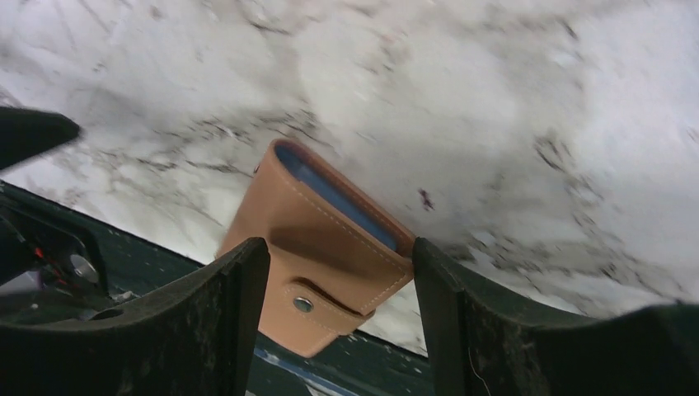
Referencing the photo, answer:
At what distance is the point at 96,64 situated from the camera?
0.595ft

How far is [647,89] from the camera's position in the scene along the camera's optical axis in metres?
0.096

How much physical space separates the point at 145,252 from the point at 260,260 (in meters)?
0.170

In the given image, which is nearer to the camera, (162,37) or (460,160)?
(460,160)

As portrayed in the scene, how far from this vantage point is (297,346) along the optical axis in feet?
0.631

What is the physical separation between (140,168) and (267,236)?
0.109 metres

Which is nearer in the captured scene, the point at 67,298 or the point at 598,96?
the point at 598,96

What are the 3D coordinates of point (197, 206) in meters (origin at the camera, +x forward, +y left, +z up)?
(0.205, 0.089, -0.004)

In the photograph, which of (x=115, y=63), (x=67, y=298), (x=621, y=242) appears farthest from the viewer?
(x=67, y=298)

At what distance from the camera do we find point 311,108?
0.467 ft

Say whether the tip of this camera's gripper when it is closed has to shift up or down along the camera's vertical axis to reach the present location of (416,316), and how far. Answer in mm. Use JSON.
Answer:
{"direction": "down", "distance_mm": 38}

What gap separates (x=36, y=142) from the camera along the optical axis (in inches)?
5.62

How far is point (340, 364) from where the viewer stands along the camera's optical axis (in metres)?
0.225

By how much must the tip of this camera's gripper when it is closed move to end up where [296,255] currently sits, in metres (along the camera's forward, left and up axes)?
(0.004, 0.018, -0.005)

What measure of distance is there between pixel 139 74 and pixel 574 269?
208 millimetres

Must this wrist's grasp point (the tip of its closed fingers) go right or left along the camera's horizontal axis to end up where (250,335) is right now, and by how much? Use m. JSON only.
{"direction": "left", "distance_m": 0.029}

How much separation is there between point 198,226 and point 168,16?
0.115 meters

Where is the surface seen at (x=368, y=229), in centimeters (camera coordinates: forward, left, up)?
(14.6, -0.7, -1.2)

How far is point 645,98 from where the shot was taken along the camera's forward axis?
0.098 meters

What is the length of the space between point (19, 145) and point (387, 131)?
0.146 metres

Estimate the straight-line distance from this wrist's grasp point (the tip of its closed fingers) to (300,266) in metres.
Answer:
0.020

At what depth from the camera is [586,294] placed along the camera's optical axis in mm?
133

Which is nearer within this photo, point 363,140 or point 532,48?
point 532,48

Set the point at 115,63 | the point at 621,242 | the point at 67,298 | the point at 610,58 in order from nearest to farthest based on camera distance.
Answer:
the point at 610,58 → the point at 621,242 → the point at 115,63 → the point at 67,298

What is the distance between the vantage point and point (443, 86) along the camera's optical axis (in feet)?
0.387

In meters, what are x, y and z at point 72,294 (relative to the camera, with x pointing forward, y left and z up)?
(0.326, 0.257, -0.087)

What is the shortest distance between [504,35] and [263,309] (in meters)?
0.159
